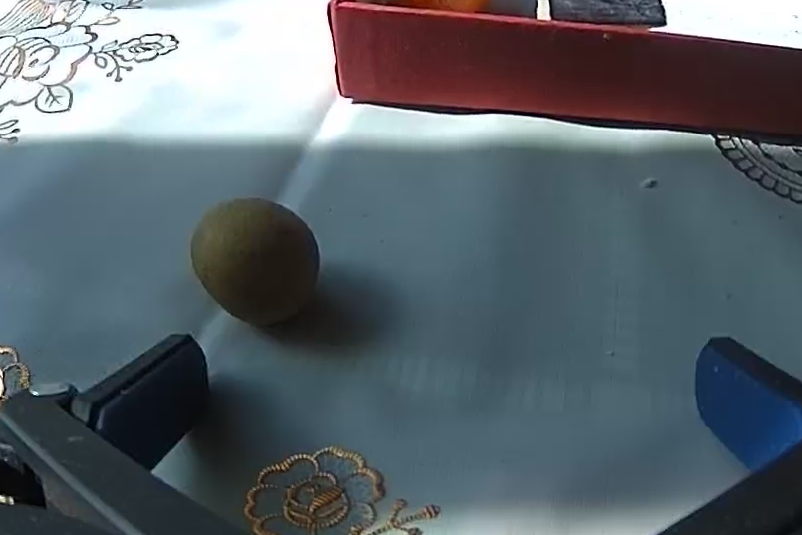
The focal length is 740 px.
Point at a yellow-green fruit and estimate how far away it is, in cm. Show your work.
Pixel: (254, 256)
Edges: (209, 211), (304, 306)
Size in pixels = √((304 − 209)² + (306 − 211)²) = 134 px
True size ≈ 2.9 cm
Depth = focal length × true size / size in pixels = 740 × 2.9 / 134 = 16.0 cm
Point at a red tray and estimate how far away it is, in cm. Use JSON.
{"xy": [393, 54], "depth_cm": 21.6}
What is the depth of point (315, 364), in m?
0.155
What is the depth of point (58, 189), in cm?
19.7
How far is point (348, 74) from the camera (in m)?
0.223
